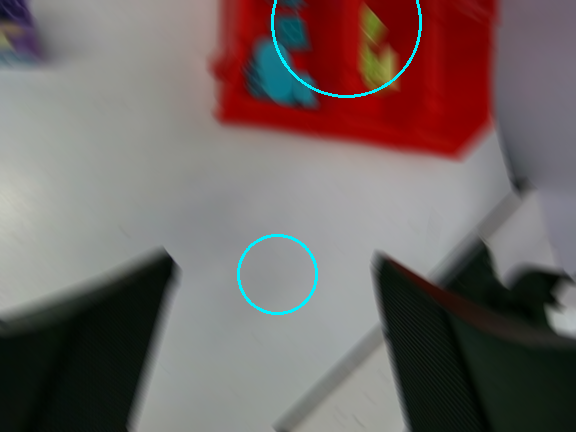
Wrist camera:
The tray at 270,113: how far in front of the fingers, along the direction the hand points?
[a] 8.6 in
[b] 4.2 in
[a] 8.6 in
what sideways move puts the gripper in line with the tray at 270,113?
Left by 0.5 in.
